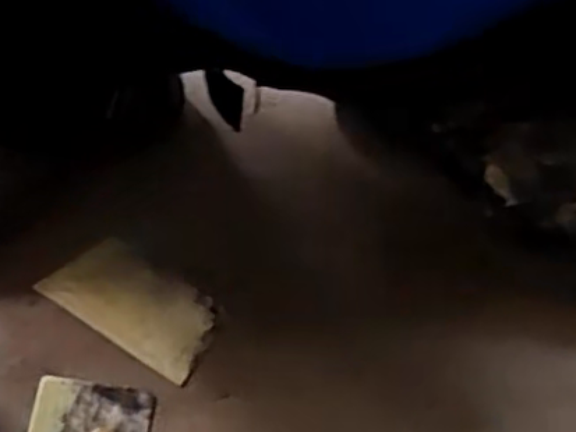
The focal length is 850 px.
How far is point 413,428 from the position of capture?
2.162 ft

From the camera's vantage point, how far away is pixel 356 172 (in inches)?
29.93

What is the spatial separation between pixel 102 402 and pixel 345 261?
0.231 metres

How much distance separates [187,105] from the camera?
77.0cm

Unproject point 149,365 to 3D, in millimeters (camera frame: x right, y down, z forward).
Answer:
(-109, 118, 664)

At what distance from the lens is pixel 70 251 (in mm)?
704

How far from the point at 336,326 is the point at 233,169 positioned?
0.172 m

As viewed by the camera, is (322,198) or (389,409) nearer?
(389,409)

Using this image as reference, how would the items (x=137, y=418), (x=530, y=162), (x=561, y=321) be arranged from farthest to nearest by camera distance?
(x=561, y=321)
(x=137, y=418)
(x=530, y=162)

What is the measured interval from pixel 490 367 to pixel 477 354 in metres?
0.014

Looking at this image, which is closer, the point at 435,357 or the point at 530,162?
the point at 530,162

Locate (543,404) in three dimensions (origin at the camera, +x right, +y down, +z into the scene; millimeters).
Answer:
(199, 148, 682)

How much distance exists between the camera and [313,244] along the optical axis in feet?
2.398

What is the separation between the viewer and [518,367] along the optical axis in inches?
27.36

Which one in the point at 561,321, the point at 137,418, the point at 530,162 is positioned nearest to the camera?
the point at 530,162

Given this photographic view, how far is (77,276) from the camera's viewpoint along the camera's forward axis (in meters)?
0.692

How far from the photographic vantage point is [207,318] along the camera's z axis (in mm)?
686

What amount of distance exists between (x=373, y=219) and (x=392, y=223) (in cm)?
1.7

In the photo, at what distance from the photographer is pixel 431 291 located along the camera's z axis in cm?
71.4

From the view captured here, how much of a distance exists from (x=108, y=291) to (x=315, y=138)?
23.5cm

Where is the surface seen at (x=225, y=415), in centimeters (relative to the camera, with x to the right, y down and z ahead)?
(-4.8, 15.4, 64.8)

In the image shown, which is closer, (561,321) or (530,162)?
(530,162)

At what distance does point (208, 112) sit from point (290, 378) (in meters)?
0.257
